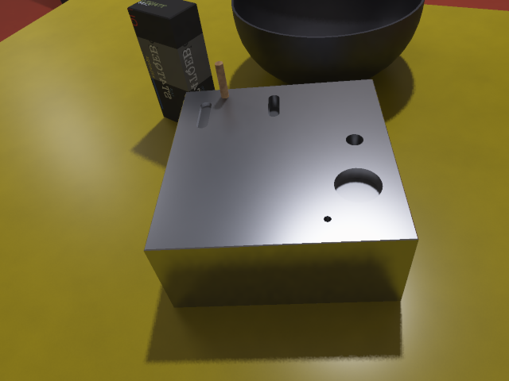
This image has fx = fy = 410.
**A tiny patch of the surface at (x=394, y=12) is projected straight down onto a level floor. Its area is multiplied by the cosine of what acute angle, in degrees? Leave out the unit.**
66

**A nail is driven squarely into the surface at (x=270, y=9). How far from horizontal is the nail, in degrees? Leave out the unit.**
22

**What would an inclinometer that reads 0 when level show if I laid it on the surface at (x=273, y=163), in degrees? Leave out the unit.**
0

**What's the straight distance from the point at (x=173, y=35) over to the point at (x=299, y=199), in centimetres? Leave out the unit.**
17

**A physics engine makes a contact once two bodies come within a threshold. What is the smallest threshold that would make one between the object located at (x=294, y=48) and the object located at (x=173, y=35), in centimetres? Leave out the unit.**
4

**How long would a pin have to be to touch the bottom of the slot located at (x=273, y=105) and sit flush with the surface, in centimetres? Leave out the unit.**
1

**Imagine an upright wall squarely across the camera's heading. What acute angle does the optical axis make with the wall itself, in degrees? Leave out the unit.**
44

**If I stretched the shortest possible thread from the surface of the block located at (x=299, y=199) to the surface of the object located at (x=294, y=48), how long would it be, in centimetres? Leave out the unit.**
4

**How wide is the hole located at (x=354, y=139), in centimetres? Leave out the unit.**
1

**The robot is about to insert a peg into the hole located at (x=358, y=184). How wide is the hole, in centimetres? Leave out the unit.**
3

